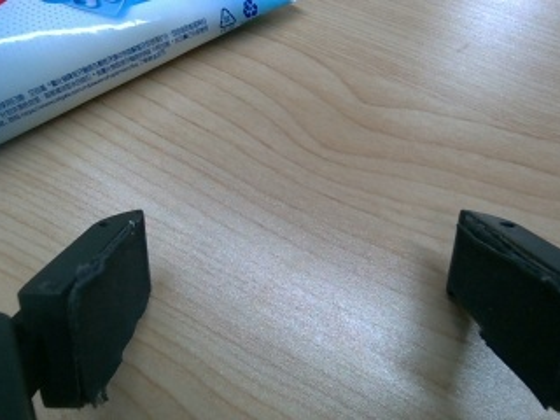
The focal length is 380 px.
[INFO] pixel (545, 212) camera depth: 117 millimeters
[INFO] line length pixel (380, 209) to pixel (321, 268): 27 millimeters
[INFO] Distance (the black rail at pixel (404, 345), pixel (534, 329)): not visible
